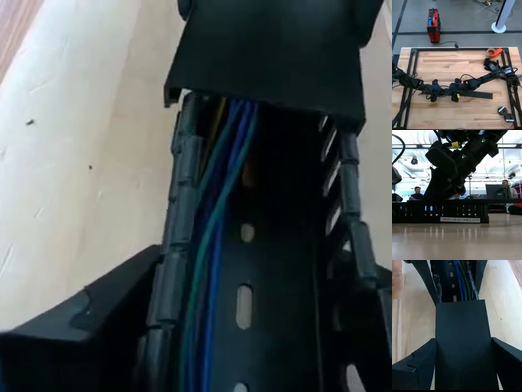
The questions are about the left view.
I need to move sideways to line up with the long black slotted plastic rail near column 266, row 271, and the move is 0.006 meters right.
